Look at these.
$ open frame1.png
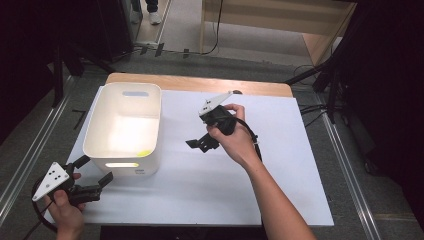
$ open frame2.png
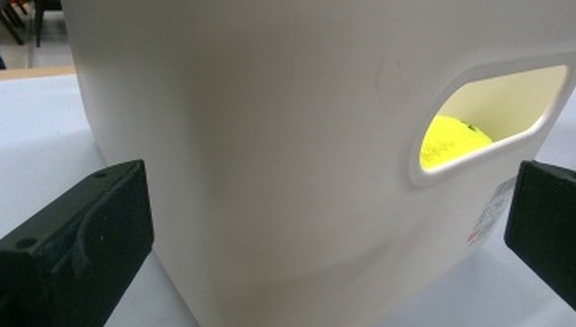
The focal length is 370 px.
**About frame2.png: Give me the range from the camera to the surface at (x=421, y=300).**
~7.2 in

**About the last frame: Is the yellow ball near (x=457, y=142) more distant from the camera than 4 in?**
Yes

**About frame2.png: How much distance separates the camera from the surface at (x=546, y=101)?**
~6.4 in

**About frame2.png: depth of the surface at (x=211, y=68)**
~3.1 in

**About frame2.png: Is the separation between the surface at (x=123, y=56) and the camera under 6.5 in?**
Yes

